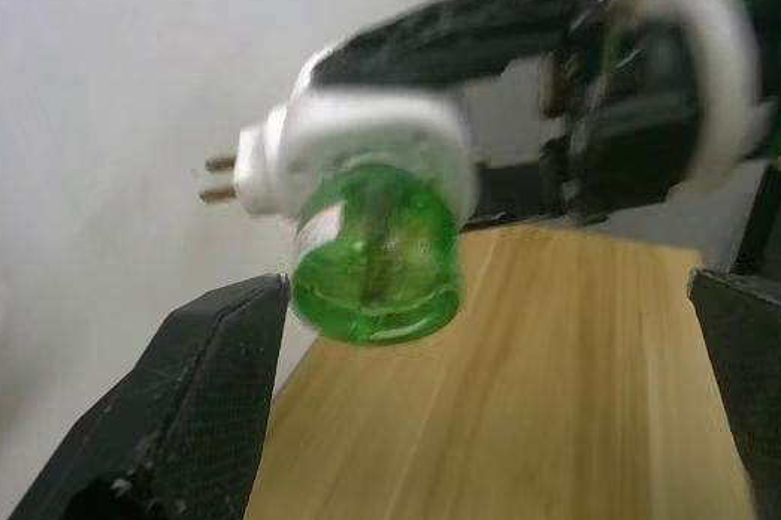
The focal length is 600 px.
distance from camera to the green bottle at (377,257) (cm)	11.9
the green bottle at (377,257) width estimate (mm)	34
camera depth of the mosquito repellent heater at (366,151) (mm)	132
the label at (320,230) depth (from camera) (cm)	12.1
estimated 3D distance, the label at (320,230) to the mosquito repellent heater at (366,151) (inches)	0.9
